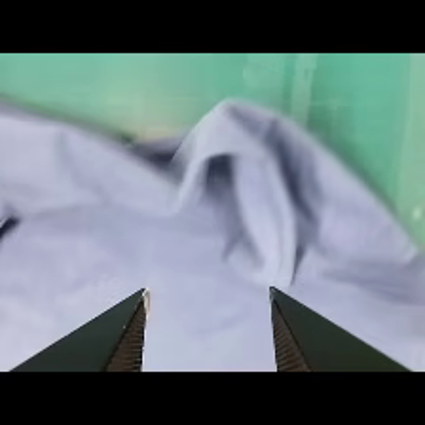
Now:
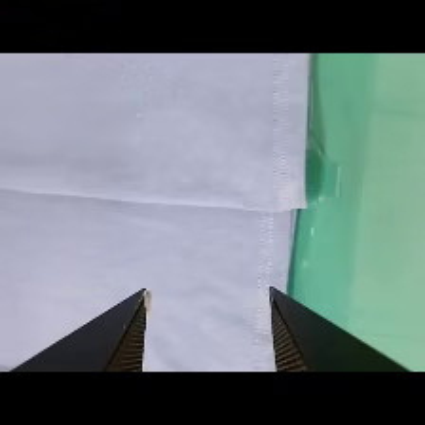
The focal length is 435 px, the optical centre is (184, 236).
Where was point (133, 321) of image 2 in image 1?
on the gripper
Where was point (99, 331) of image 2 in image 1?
on the gripper
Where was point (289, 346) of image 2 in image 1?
on the gripper
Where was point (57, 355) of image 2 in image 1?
on the gripper
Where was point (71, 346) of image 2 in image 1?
on the gripper
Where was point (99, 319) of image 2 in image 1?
on the gripper
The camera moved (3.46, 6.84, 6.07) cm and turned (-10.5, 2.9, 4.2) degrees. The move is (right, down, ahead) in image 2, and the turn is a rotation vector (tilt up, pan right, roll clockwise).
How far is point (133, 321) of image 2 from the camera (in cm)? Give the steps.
Match in image 1: it moves with the camera, so can't triangulate
Depth by eye: about 14.5 cm
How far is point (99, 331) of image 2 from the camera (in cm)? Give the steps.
Match in image 1: it moves with the camera, so can't triangulate
Depth by eye: about 12.8 cm
